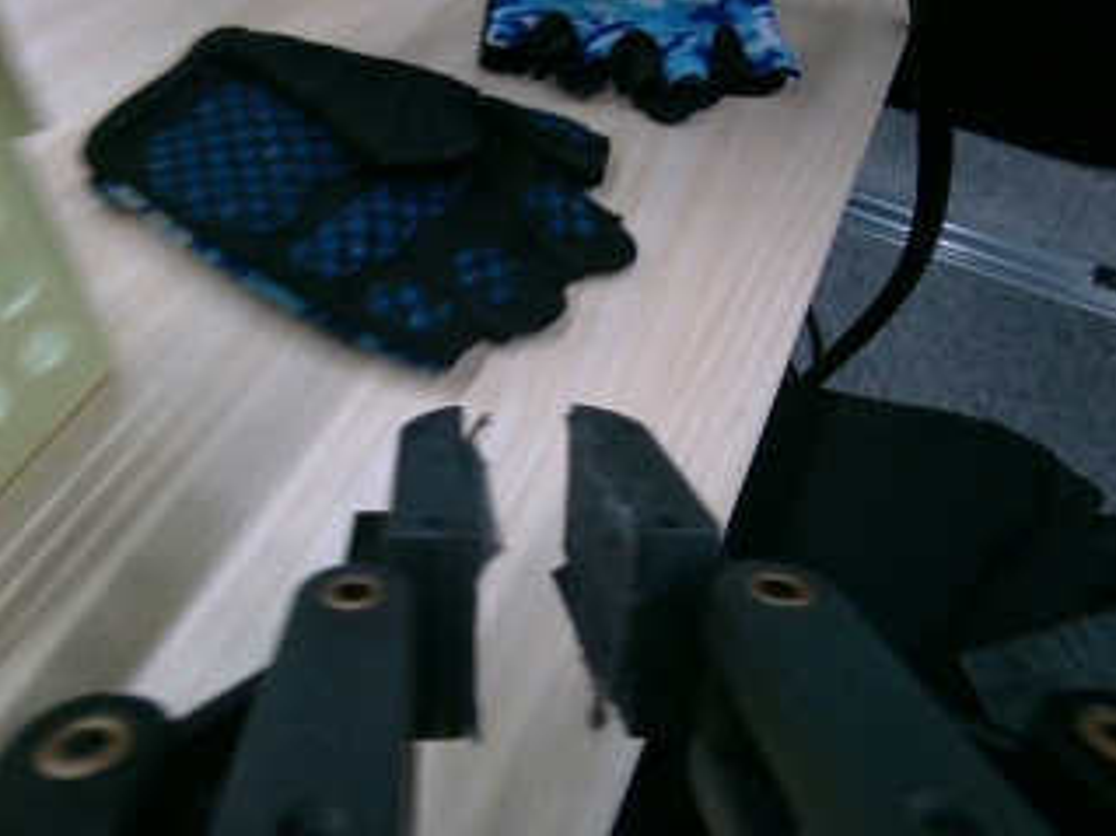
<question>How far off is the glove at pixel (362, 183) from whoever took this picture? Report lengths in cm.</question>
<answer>about 18.0 centimeters</answer>
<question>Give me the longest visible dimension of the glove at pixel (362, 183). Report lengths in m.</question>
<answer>about 0.123 meters</answer>
